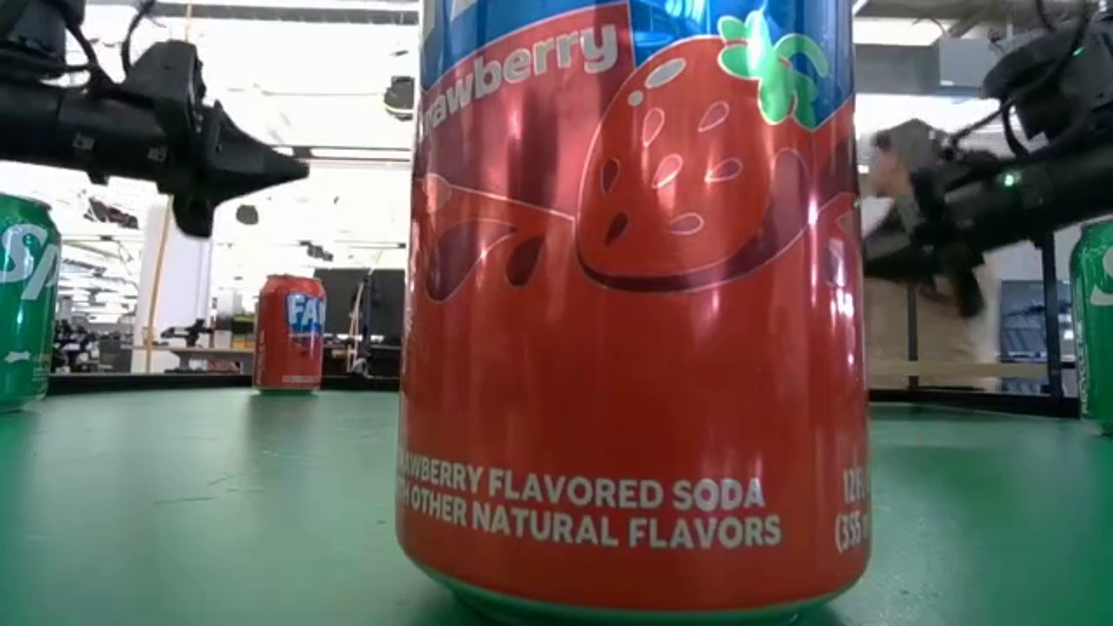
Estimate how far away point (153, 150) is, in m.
0.404
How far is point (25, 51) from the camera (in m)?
0.382
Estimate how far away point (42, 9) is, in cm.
38.6
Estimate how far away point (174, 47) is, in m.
0.365
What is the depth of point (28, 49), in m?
0.380
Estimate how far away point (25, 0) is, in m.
0.380
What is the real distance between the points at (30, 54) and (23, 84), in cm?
2.5
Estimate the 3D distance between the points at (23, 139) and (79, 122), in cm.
3.5
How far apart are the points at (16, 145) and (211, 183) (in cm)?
11.2
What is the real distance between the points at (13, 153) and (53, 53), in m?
0.075
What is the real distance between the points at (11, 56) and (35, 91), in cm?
2.9
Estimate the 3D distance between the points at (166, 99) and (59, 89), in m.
0.108
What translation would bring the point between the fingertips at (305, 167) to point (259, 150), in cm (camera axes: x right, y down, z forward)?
-2.4, -0.7, -2.6
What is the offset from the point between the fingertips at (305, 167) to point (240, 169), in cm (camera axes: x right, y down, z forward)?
-3.1, 1.2, -4.1
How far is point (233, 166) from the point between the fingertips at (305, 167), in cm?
5.8
